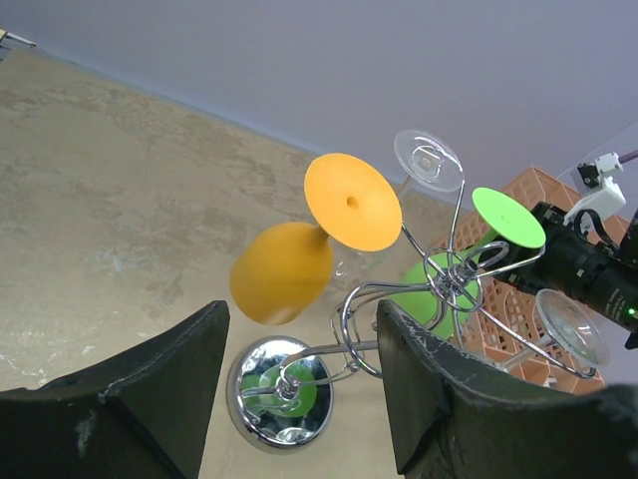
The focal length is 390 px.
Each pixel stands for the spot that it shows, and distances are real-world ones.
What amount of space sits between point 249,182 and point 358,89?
0.916ft

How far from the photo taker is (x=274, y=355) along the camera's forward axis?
20.13 inches

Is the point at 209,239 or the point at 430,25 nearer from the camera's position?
the point at 209,239

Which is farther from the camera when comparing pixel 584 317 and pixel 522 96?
pixel 522 96

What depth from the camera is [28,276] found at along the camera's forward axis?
0.440 metres

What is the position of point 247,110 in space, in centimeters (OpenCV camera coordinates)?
(-15.2, -26.3, 76.9)

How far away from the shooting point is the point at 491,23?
65.9cm

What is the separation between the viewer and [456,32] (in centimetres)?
66.8

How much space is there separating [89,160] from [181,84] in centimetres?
24.5

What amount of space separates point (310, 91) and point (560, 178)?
2.260 ft

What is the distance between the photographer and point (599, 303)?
0.368 m

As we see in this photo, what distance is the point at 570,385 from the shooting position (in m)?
0.718

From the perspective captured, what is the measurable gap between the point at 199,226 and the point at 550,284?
475 mm

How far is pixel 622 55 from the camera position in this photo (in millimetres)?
724

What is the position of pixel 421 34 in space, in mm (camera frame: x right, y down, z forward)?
(169, -362, 668)

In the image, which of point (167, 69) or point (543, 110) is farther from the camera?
point (543, 110)

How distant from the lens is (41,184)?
50.5 cm

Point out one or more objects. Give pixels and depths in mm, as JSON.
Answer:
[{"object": "rack", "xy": [285, 394], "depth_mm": 491}]
